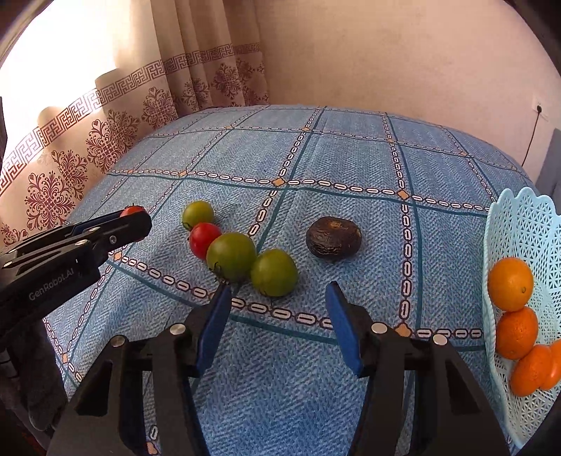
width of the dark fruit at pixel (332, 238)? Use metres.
About 0.037 m

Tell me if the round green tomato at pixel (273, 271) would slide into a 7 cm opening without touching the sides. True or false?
True

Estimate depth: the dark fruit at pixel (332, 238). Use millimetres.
About 136 mm

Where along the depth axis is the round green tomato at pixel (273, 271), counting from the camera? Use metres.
About 0.128 m

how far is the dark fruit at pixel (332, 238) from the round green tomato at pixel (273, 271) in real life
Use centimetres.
About 4.3 cm

